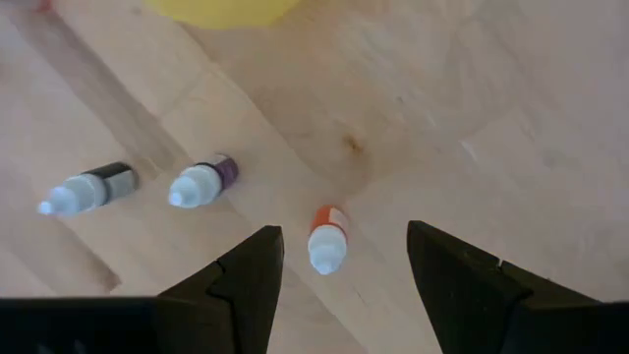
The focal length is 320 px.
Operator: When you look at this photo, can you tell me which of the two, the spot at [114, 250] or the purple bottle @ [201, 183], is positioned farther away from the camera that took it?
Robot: the spot at [114, 250]
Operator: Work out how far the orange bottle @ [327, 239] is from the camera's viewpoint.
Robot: 13.1 centimetres
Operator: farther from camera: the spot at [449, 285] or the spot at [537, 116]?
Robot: the spot at [537, 116]
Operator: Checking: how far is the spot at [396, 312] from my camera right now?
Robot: 18.3 centimetres
